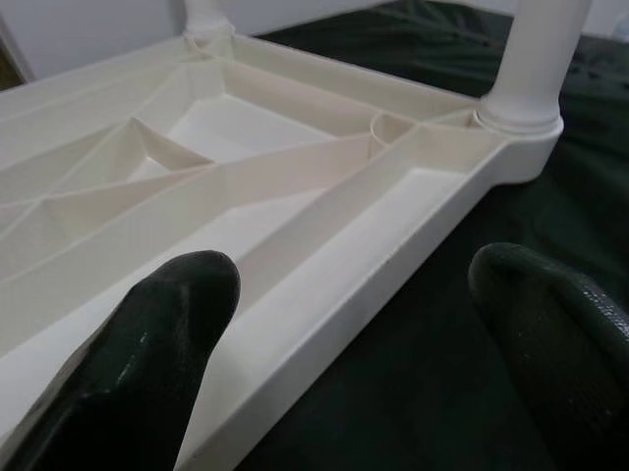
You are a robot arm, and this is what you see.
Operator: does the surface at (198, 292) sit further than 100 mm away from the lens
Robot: no
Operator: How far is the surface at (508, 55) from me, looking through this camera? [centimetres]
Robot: 22.2 cm
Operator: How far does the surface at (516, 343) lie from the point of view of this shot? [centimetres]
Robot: 8.2 cm
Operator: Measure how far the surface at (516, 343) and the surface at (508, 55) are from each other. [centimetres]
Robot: 19.8 cm
